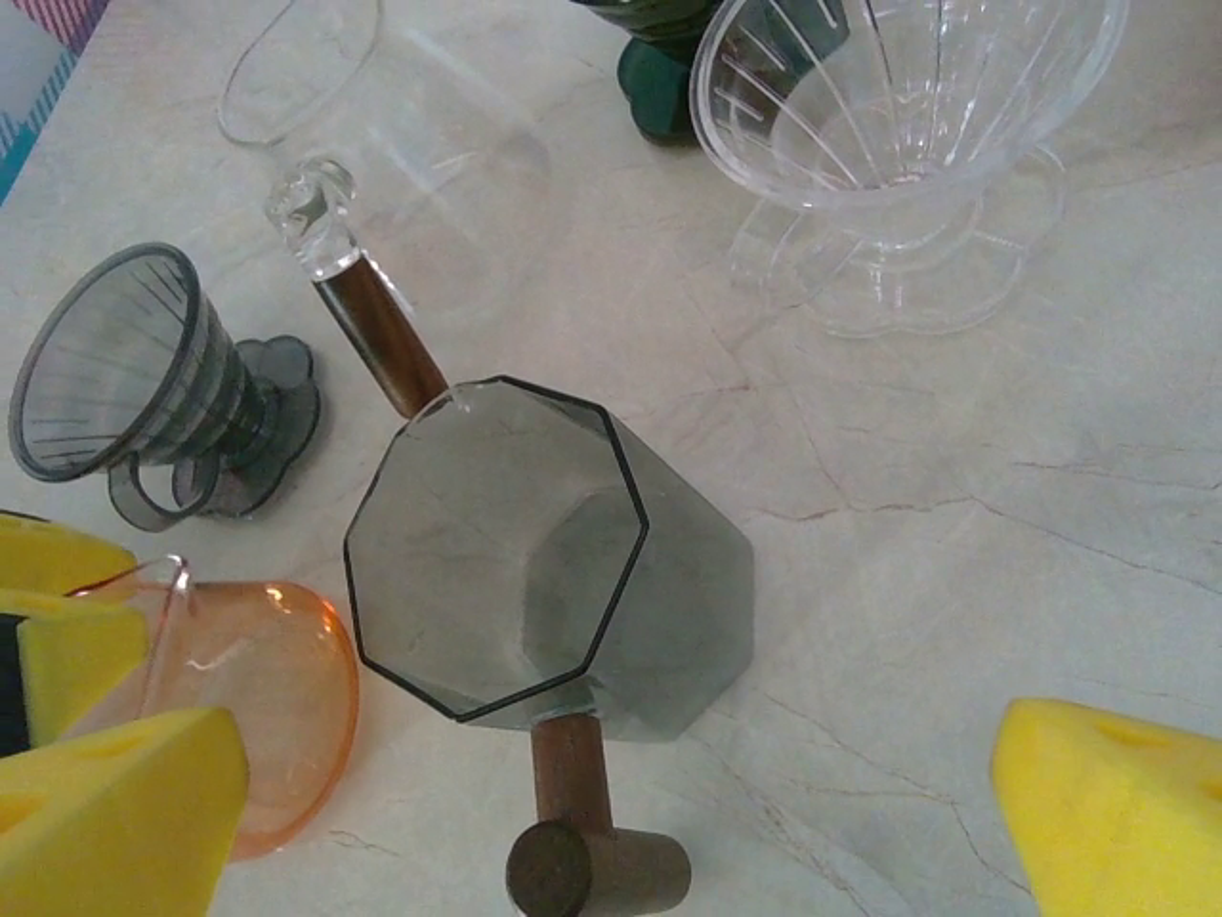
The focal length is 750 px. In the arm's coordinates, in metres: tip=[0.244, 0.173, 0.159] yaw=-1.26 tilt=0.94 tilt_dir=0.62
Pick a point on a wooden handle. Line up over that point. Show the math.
Wooden handle: at (583, 841)
Spot straight below the gripper: (807, 770)
Gap right in the picture ≈ -0.032 m
Gap up in the picture ≈ -0.015 m
Picture right, in the arm's axes = (cos(yaw), sin(yaw)) = (cos(-1.26), sin(-1.26)) = (0.306, -0.952)
Picture up, in the arm's axes = (-sin(yaw), cos(yaw)) = (0.952, 0.306)
Move = gap right × picture right + gap up × picture up = -0.032 × (0.306, -0.952) + (-0.015) × (0.952, 0.306) = (-0.024, 0.026) m
Target = tip + move = (0.244, 0.173) + (-0.024, 0.026) = (0.220, 0.199) m
Length of the move = √((-0.024)² + 0.026²) = 0.035 m
Lined up to begin with (within 0.02 m)? 0.035 ≥ 0.02, so no
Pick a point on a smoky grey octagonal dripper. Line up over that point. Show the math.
Smoky grey octagonal dripper: at (545, 554)
Spot straight below the gripper: (807, 770)
Gap right in the picture ≈ -0.083 m
Gap up in the picture ≈ 0.072 m
Picture right, in the arm's axes = (cos(yaw), sin(yaw)) = (cos(-1.26), sin(-1.26)) = (0.306, -0.952)
Picture up, in the arm's axes = (-sin(yaw), cos(yaw)) = (0.952, 0.306)
Move = gap right × picture right + gap up × picture up = -0.083 × (0.306, -0.952) + 0.072 × (0.952, 0.306) = (0.043, 0.101) m
Target = tip + move = (0.244, 0.173) + (0.043, 0.101) = (0.287, 0.274) m
Length of the move = √(0.043² + 0.101²) = 0.110 m
Lined up to begin with (within 0.02 m)? 0.110 ≥ 0.02, so no
